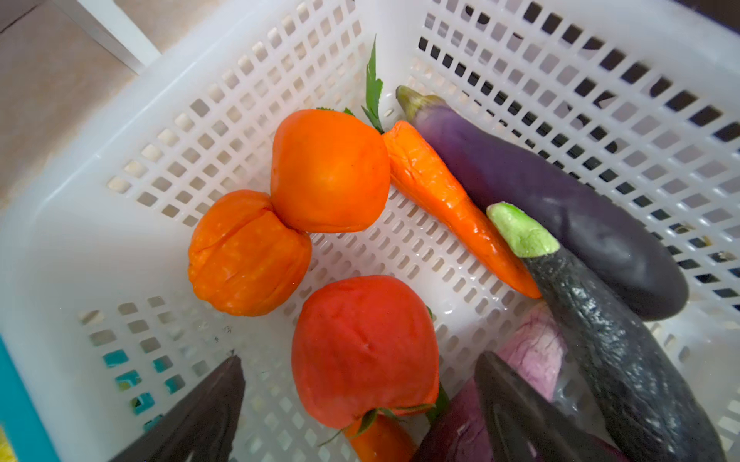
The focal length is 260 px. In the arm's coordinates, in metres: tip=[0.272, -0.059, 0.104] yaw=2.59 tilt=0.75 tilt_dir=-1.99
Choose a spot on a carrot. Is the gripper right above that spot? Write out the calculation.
Carrot: pixel (422, 178)
Where the gripper would land: (361, 357)
Gap right in the picture ≈ 0.036 m
Gap up in the picture ≈ 0.092 m
Picture right, in the arm's axes = (cos(yaw), sin(yaw)) = (cos(2.59), sin(2.59)) = (-0.852, 0.524)
Picture up, in the arm's axes = (-sin(yaw), cos(yaw)) = (-0.524, -0.852)
Move = gap right × picture right + gap up × picture up = 0.036 × (-0.852, 0.524) + 0.092 × (-0.524, -0.852) = (-0.079, -0.060) m
New position = tip + move = (0.272, -0.059) + (-0.079, -0.060) = (0.193, -0.119) m
Length of the move = √((-0.079)² + (-0.060)²) = 0.099 m
Lined up (within 0.02 m)? 0.099 ≥ 0.02, so no
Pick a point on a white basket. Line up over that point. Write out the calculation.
White basket: pixel (96, 289)
Where the gripper would land: (361, 357)
Gap right in the picture ≈ -0.116 m
Gap up in the picture ≈ 0.027 m
Picture right, in the arm's axes = (cos(yaw), sin(yaw)) = (cos(2.59), sin(2.59)) = (-0.852, 0.524)
Picture up, in the arm's axes = (-sin(yaw), cos(yaw)) = (-0.524, -0.852)
Move = gap right × picture right + gap up × picture up = -0.116 × (-0.852, 0.524) + 0.027 × (-0.524, -0.852) = (0.085, -0.084) m
New position = tip + move = (0.272, -0.059) + (0.085, -0.084) = (0.357, -0.143) m
Length of the move = √(0.085² + (-0.084)²) = 0.120 m
Lined up before moving (within 0.02 m)? 0.120 ≥ 0.02, so no
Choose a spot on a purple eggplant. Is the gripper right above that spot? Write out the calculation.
Purple eggplant: pixel (499, 172)
Where the gripper would land: (361, 357)
Gap right in the picture ≈ 0.080 m
Gap up in the picture ≈ 0.089 m
Picture right, in the arm's axes = (cos(yaw), sin(yaw)) = (cos(2.59), sin(2.59)) = (-0.852, 0.524)
Picture up, in the arm's axes = (-sin(yaw), cos(yaw)) = (-0.524, -0.852)
Move = gap right × picture right + gap up × picture up = 0.080 × (-0.852, 0.524) + 0.089 × (-0.524, -0.852) = (-0.115, -0.034) m
New position = tip + move = (0.272, -0.059) + (-0.115, -0.034) = (0.157, -0.093) m
Length of the move = √((-0.115)² + (-0.034)²) = 0.120 m
Lined up (within 0.02 m)? 0.120 ≥ 0.02, so no
